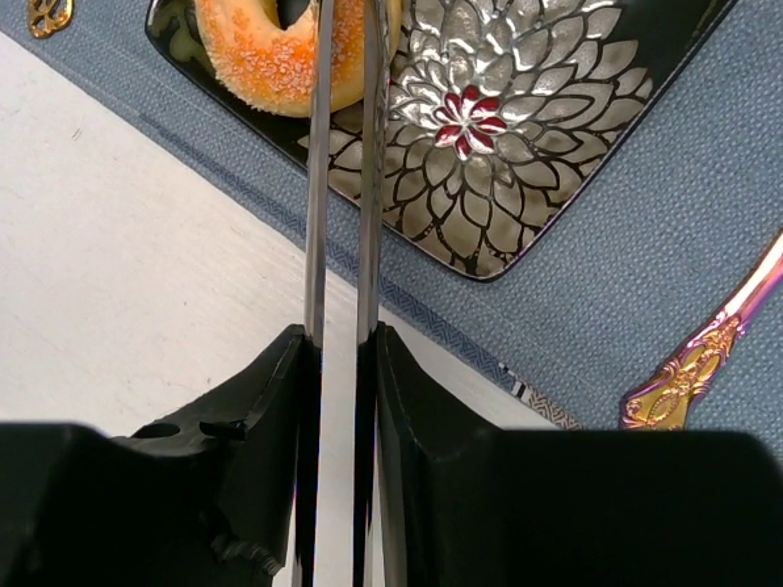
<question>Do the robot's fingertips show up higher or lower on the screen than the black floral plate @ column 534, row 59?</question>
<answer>Lower</answer>
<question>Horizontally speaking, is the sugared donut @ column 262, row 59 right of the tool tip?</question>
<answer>No</answer>
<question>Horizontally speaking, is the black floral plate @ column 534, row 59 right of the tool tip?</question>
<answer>Yes</answer>
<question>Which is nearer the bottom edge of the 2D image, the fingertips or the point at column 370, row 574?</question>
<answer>The point at column 370, row 574</answer>
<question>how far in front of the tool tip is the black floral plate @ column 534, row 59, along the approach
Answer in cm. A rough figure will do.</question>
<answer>12 cm</answer>
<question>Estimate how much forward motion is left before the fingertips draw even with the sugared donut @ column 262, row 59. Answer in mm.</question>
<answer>104 mm</answer>
